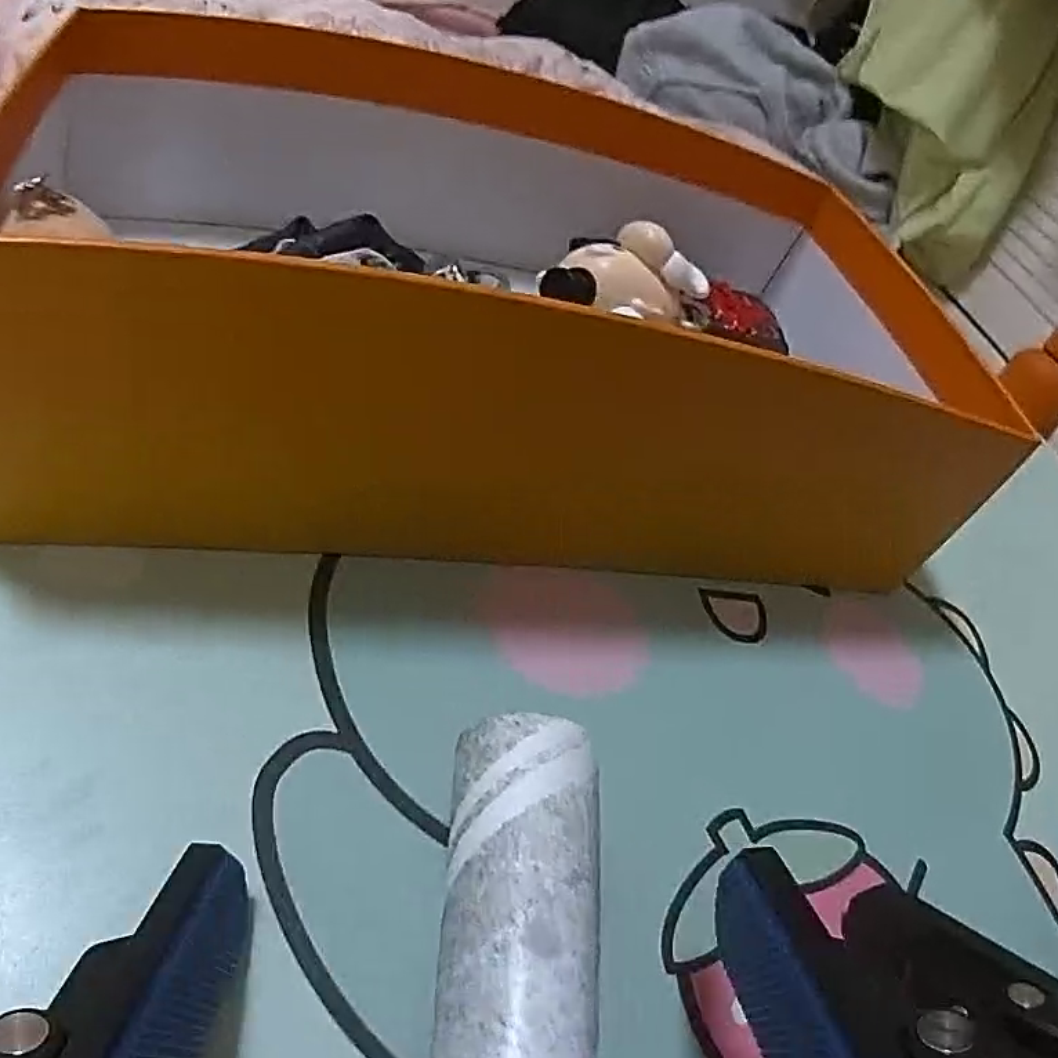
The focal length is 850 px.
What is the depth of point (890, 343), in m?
0.227
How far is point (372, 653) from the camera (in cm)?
16.1
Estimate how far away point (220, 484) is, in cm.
15.1
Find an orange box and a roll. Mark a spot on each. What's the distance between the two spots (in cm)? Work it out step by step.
Orange box: at (147, 388), depth ≈ 12.9 cm
Roll: at (522, 912), depth ≈ 11.5 cm
Offset across the image ≈ 10.0 cm
Depth offset = 12.9 - 11.5 = 1.4 cm
Distance = √(offset across the image² + depth offset²) = √(10.0² + 1.4²) = 10.1 cm
